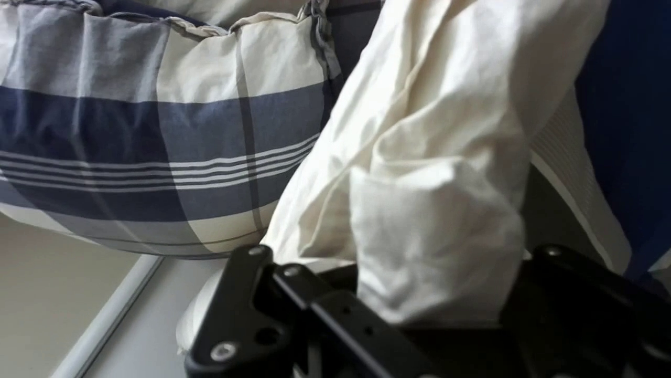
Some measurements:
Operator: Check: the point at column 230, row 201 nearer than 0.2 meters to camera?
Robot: no
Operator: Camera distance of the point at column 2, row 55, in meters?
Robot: I'd say 0.320 meters.
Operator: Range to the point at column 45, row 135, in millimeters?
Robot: That's 326 millimeters.
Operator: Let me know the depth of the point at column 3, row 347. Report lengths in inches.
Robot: Maybe 36.2 inches.
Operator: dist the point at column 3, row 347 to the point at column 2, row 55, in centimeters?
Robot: Estimated: 93.1 centimeters.
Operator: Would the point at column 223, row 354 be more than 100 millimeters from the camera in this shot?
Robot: no
